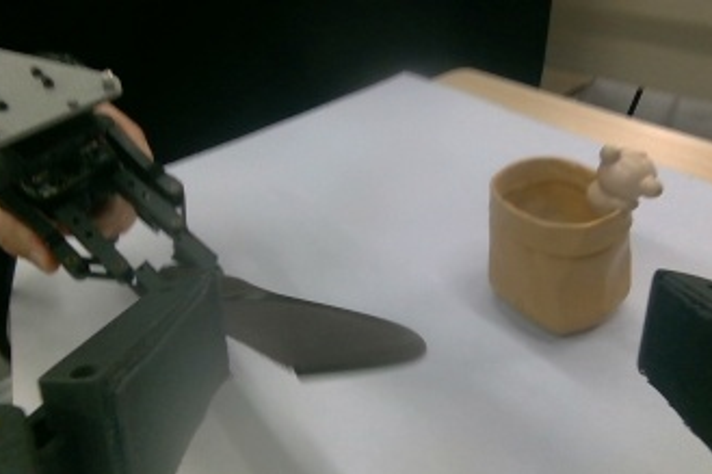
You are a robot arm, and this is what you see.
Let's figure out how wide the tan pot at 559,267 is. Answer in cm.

7.5 cm wide.

